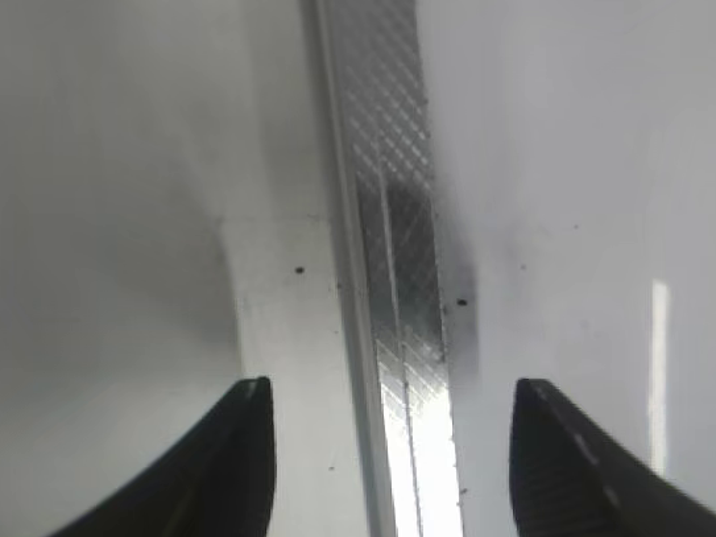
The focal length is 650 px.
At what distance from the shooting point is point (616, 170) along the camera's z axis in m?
0.139

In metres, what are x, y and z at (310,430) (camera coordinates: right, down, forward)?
(-0.010, 0.035, 0.141)

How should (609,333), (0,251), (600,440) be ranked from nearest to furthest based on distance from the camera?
(600,440)
(0,251)
(609,333)

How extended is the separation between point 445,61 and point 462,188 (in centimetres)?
2.5

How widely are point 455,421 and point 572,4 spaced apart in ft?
0.299

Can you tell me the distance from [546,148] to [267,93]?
5.8cm

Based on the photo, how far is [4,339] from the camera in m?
0.123

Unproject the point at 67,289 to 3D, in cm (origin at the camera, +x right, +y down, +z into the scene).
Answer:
(-5.4, 0.4, 12.3)

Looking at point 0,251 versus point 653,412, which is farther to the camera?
point 653,412

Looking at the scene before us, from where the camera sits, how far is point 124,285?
0.410 feet

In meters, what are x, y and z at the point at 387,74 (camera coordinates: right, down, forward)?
(0.006, -0.037, 0.124)

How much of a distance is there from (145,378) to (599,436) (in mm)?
85

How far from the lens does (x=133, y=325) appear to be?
0.127 meters

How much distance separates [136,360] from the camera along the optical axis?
5.07 inches

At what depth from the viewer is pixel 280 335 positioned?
0.134m

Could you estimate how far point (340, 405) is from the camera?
141 mm

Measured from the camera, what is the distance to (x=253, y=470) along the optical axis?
10.3 centimetres

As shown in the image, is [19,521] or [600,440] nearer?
[600,440]

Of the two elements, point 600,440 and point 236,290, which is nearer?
point 600,440

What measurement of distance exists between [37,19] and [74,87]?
0.012m

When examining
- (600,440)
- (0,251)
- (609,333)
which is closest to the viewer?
(600,440)

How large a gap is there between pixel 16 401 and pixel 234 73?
0.244ft

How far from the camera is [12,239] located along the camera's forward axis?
11.9 centimetres
